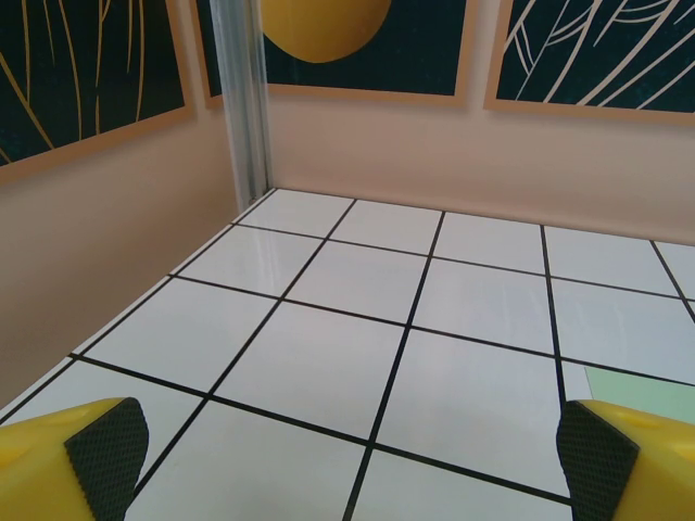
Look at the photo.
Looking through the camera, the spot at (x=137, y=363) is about 28 centimeters away.
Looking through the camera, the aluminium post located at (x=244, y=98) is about 49 centimeters away.
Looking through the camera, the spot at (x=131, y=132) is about 37 centimeters away.
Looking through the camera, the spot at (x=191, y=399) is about 25 centimeters away.
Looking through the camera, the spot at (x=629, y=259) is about 38 centimeters away.
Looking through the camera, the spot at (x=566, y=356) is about 28 centimeters away.
